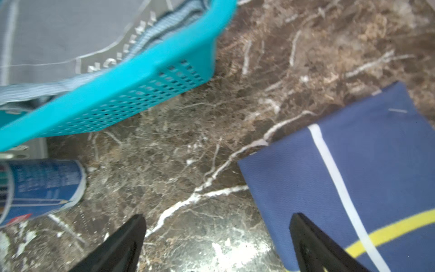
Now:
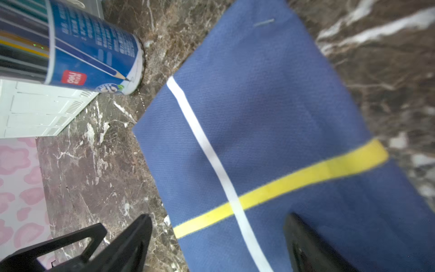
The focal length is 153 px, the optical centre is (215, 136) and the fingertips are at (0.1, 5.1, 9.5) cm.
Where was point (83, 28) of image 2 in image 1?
[37, 180]
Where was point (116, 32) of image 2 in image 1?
[64, 170]
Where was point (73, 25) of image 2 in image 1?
[29, 182]
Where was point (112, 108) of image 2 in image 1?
[43, 218]
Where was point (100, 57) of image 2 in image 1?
[48, 196]
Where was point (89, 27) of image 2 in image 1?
[42, 177]
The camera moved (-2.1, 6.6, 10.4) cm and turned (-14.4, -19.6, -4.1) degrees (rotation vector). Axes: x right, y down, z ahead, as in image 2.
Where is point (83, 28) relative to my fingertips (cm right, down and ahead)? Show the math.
In image 1: (37, 180)
Lens distortion: small, but non-square pixels can throw off triangulation
Estimated depth: about 12.5 cm
Right of the camera: about -10.9 cm
Down from the camera: about -8.3 cm
Offset = (right, down, depth) - fingertips = (-10.9, -8.3, 12.5) - (0.1, 5.1, 9.5) = (-11.0, -13.4, 3.0) cm
Between the fingers? no
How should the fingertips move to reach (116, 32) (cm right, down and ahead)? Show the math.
In image 1: (64, 170)
Lens distortion: small, but non-square pixels can throw off triangulation
Estimated depth: about 14.9 cm
Right of the camera: about -9.7 cm
Down from the camera: about -9.5 cm
Offset = (right, down, depth) - fingertips = (-9.7, -9.5, 14.9) - (0.1, 5.1, 9.5) = (-9.8, -14.6, 5.4) cm
Between the fingers? no
